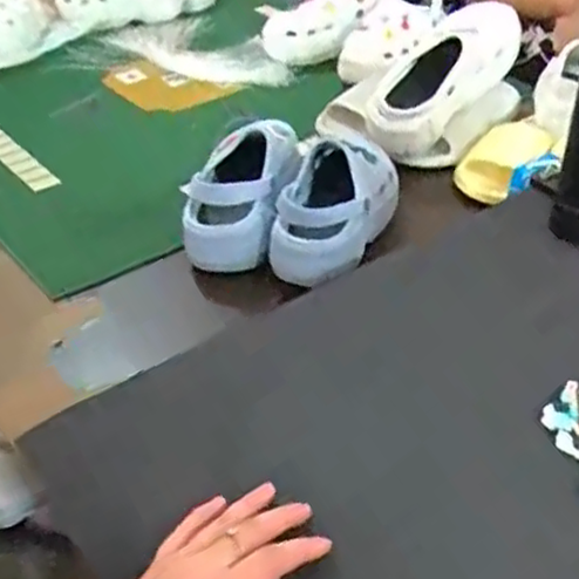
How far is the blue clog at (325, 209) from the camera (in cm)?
89.5
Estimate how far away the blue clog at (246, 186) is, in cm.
94.4
